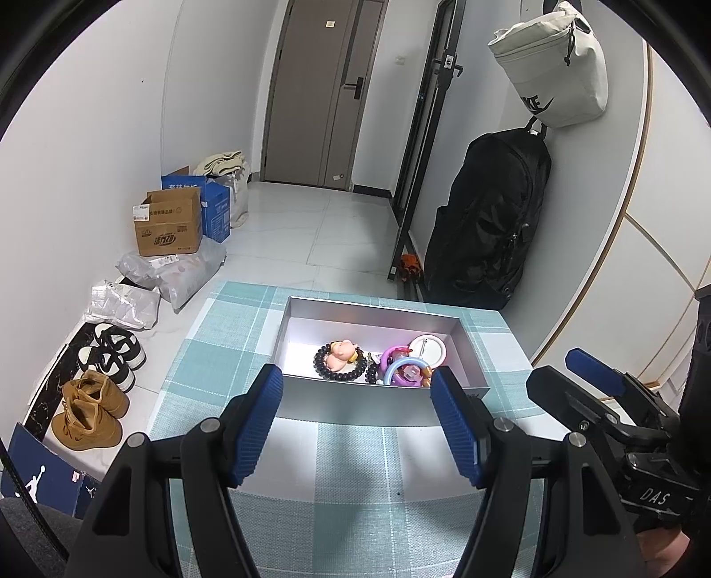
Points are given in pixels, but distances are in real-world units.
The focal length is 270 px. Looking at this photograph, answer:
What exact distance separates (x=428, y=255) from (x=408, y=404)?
0.56 meters

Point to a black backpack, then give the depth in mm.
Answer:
(489,226), 469 mm

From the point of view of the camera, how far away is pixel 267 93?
1.75m

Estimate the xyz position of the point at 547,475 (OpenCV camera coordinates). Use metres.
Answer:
(0.059, 0.053, 0.056)

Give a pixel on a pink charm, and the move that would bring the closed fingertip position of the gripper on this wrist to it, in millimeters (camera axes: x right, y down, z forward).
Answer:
(340, 355), offset (-14, 17, 135)

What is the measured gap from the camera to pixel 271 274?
3.729ft

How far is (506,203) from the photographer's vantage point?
425 millimetres

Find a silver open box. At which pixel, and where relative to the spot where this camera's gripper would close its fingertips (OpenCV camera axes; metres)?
[377,402], offset (0.018, 0.043, 0.074)

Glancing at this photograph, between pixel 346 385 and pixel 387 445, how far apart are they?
3.06 inches

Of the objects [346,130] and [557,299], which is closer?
[557,299]

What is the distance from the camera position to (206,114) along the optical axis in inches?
43.60

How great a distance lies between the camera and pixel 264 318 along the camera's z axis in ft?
1.04

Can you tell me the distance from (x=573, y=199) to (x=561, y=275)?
0.495ft

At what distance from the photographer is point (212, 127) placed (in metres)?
1.23

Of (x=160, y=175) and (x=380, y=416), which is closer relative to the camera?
(x=380, y=416)

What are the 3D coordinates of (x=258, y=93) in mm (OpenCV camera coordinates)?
(-822, -1796, 1721)

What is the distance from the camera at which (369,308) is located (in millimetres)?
271

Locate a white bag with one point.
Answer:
(551, 66)

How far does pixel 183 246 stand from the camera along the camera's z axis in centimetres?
88.8

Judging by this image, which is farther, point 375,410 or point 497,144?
point 497,144

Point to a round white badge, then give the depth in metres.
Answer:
[427, 349], 0.282 metres

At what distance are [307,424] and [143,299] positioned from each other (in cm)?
88.3
